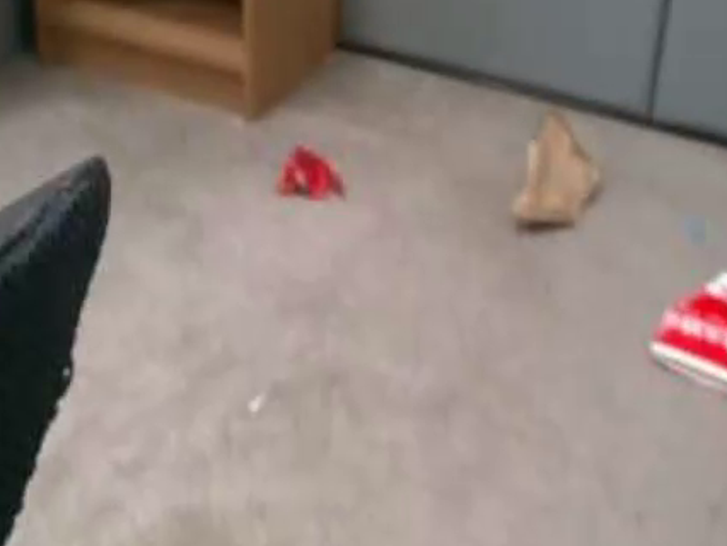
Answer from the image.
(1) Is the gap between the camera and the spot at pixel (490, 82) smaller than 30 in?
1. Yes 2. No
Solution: 2
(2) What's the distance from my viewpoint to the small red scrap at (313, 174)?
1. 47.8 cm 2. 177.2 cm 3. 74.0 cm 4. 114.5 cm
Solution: 4
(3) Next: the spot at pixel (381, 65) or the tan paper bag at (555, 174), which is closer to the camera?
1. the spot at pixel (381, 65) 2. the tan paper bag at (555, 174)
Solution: 2
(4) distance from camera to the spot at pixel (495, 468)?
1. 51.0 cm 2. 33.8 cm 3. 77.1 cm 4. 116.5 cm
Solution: 3
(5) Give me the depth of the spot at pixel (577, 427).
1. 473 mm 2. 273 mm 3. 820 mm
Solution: 3
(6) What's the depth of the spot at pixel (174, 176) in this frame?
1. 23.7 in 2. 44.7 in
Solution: 2
